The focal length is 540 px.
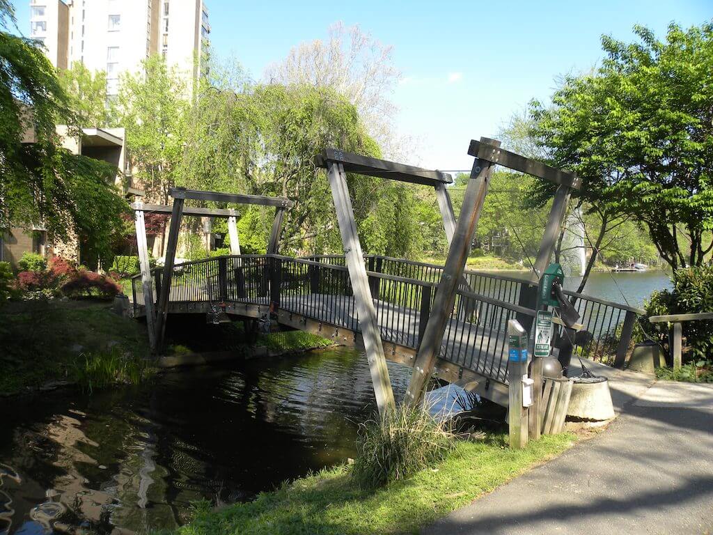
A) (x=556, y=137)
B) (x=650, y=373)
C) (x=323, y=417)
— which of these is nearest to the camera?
(x=650, y=373)

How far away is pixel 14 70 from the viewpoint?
11.2 meters

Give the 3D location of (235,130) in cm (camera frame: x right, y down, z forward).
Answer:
(-402, -455, 1789)

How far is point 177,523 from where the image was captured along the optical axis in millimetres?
6266

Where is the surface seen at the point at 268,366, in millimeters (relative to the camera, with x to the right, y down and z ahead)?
(-2565, 2869, 15672)

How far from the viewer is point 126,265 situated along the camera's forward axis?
2577cm

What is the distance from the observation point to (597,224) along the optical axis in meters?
20.8

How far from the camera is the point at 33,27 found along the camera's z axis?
55.4 meters

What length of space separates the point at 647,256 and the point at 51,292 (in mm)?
44593

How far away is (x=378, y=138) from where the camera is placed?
2917cm

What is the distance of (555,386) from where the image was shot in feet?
18.1

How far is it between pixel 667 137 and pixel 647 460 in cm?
882

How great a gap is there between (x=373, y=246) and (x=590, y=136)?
8526 millimetres

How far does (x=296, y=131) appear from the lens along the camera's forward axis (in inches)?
715

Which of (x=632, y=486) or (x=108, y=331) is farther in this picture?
(x=108, y=331)

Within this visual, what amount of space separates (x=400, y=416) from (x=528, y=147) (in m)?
18.2

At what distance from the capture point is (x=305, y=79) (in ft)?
83.4

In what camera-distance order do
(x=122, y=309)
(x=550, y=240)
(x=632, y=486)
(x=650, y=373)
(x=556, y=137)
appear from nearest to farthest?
(x=632, y=486)
(x=550, y=240)
(x=650, y=373)
(x=556, y=137)
(x=122, y=309)

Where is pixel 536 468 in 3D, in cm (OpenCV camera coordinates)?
(163, 182, 488)

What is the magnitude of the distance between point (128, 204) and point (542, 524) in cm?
1315

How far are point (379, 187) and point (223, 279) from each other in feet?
30.6

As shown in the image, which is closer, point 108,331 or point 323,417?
point 323,417

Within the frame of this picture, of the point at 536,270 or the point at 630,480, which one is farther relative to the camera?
the point at 536,270
